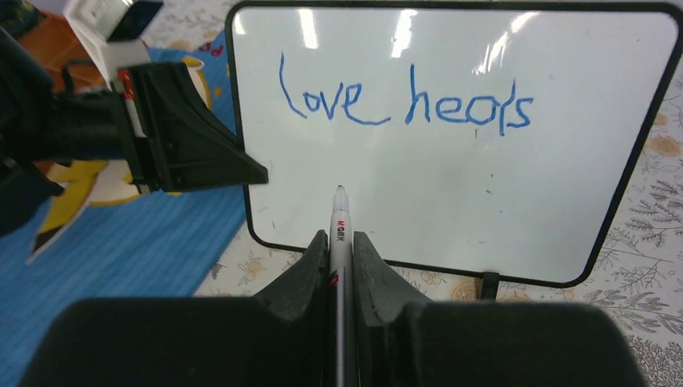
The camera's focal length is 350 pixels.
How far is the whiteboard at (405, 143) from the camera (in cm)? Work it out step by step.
True span ≈ 29.3 cm
Endpoints: (243, 142), (642, 145)
Span in the image = √((642 - 243)² + (145 - 142)²) = 399 px
Depth = focal length × true span / span in the image = 350 × 29.3 / 399 = 25.7 cm
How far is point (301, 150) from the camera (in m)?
0.287
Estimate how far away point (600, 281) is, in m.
0.321
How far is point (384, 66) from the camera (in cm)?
24.6
